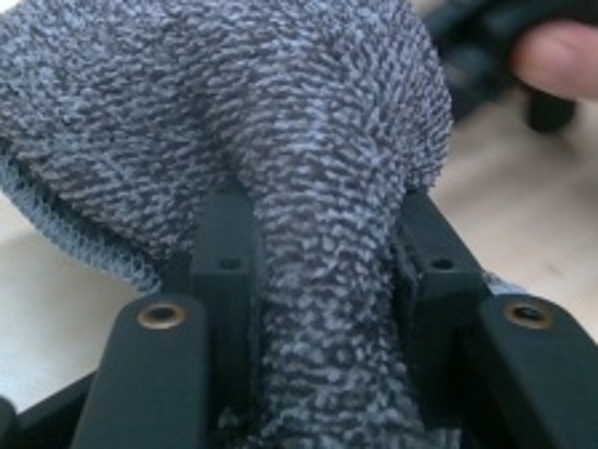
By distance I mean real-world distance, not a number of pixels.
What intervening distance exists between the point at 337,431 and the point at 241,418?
0.013 meters

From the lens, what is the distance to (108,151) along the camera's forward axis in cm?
9.4

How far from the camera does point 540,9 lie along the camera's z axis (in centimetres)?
17.2

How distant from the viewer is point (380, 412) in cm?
7.6

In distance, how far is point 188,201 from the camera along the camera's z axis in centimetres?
9.5

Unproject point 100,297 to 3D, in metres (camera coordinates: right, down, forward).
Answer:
(-0.063, 0.023, 0.182)

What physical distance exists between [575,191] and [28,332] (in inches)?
8.97

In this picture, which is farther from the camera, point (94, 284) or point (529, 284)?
point (529, 284)

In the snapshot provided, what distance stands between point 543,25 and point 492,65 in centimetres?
1.8

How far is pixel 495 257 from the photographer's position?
0.769ft

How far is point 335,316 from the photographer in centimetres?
7.8

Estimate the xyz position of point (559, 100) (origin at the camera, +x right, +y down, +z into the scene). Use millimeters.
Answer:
(113, -55, 258)

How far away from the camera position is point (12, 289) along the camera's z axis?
175mm

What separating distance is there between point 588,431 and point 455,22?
0.150 m

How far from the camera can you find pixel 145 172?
0.311 feet

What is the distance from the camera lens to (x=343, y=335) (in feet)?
0.253

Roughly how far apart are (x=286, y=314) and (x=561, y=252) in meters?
0.199

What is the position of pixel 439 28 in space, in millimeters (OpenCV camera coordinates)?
(43, -60, 177)

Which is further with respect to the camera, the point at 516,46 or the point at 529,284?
the point at 529,284
